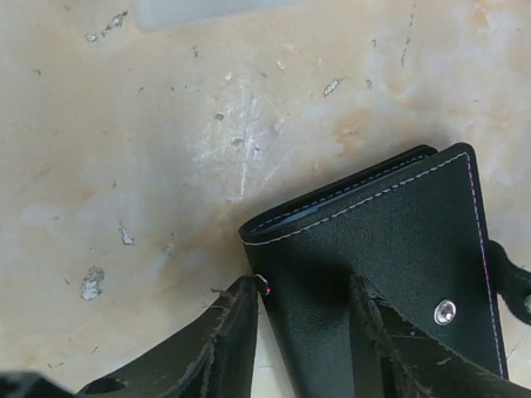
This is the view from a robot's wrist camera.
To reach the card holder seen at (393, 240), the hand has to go right.
